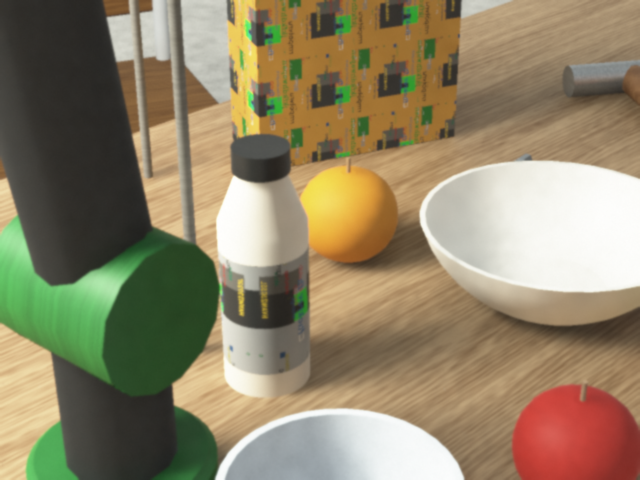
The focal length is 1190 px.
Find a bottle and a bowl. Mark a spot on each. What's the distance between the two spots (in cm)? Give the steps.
Bottle: pixel (264, 271), depth ≈ 59.9 cm
Bowl: pixel (540, 239), depth ≈ 76.9 cm
Offset across the image ≈ 17.1 cm
Depth offset = 76.9 − 59.9 = 17.0 cm
Straight-line distance = √(offset across the image² + depth offset²) = √(17.1² + 17.0²) = 24.1 cm
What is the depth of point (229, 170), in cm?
88.1
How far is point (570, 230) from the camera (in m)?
0.769
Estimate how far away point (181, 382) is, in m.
0.650
